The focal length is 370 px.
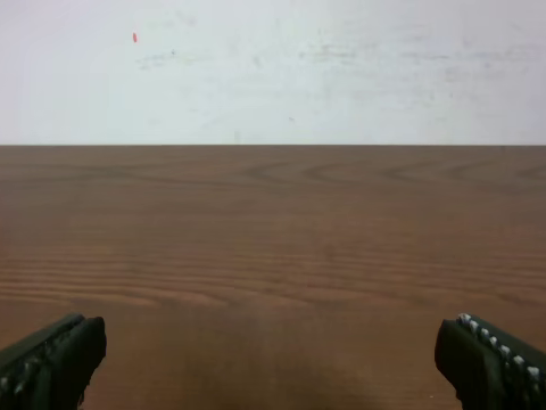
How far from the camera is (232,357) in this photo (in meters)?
0.277

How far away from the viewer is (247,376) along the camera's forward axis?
26.4 cm

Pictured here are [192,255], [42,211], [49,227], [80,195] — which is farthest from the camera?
[80,195]

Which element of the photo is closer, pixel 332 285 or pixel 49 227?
pixel 332 285

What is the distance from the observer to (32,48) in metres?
0.536

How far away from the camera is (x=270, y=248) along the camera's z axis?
1.266ft

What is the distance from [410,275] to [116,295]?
27.2cm

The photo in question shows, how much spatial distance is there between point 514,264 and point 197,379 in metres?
0.315

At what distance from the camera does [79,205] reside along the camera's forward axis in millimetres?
462

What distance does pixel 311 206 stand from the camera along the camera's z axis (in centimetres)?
45.4

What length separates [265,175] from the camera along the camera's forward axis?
20.54 inches

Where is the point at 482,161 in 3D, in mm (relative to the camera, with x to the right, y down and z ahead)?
(320, -67, 560)

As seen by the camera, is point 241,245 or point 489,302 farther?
point 241,245

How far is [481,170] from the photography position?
0.535 meters

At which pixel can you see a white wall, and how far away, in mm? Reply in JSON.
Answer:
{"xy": [271, 68], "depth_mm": 546}

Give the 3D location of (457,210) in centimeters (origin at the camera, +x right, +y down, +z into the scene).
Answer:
(22.3, 0.6, 44.5)

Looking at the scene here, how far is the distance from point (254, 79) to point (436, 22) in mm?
268

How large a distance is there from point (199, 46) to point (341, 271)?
0.382 meters
